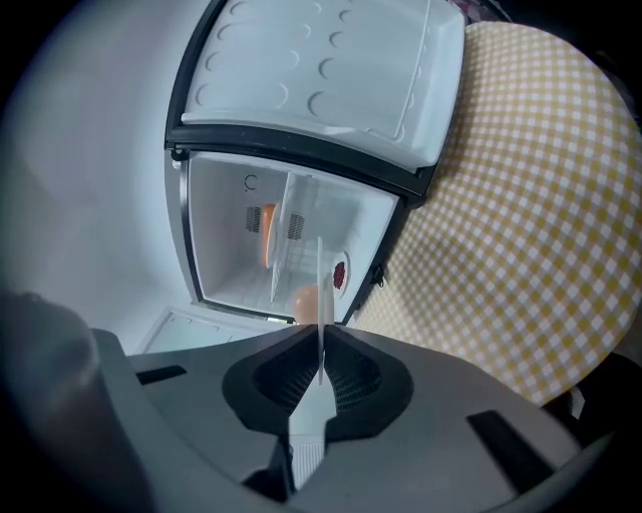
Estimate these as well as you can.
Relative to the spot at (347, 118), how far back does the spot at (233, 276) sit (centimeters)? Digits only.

30.9

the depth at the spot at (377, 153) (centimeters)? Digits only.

19.0

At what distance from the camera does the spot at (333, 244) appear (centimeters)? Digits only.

54.2

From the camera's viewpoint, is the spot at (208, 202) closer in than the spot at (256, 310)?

yep

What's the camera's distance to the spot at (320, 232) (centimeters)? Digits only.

52.0

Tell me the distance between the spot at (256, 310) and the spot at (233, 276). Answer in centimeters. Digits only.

15.9

